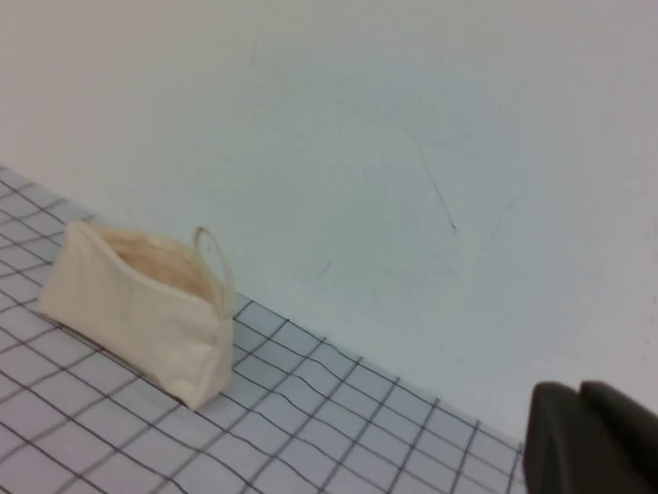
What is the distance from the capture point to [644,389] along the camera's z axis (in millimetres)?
613

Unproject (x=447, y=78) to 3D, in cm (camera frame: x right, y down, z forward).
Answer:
(11.4, -17.2, 59.3)

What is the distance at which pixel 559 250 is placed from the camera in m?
0.602

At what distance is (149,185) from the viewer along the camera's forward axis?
0.768m

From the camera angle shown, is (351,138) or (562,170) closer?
(562,170)

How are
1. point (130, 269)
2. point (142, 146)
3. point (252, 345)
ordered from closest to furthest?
point (130, 269), point (252, 345), point (142, 146)

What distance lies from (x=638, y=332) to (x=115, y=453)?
48.0cm

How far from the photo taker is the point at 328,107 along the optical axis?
649 millimetres

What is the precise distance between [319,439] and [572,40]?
16.48 inches

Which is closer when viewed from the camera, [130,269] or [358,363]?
[130,269]

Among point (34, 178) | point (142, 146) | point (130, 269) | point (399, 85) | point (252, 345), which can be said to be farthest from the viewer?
point (34, 178)

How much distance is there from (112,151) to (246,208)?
7.54 inches

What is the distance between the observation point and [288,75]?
656 millimetres

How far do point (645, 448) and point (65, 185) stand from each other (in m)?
0.834

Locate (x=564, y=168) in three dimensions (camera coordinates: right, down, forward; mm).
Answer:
(218, -85, 577)

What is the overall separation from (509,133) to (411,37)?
0.129 meters

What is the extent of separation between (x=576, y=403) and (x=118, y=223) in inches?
30.21

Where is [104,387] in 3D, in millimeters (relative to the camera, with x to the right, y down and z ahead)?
(-193, 110, 544)

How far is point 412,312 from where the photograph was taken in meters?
0.684

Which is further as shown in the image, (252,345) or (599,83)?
(252,345)

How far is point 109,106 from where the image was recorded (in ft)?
2.475

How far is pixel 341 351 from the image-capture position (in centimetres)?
72.7

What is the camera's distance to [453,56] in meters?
0.585
